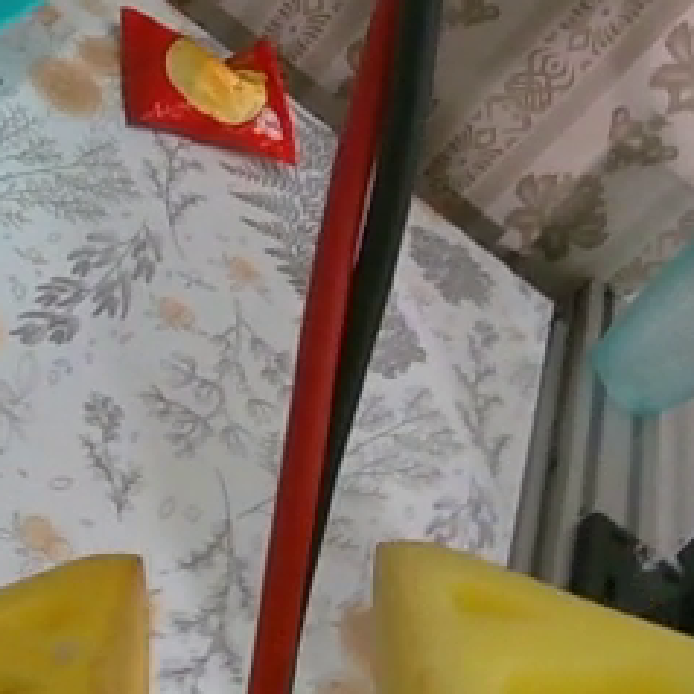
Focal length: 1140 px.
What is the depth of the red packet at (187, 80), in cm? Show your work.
Real span ≈ 9.7 cm
Edges: (122, 65), (289, 105)
Span in the image = sqrt((289 - 122)^2 + (105 - 65)^2) = 172 px
Depth = focal length * real span / span in the image = 1140 * 9.7 / 172 = 64.3 cm
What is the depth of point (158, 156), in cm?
58.9
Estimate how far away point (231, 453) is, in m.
0.48
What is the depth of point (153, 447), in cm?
45.8
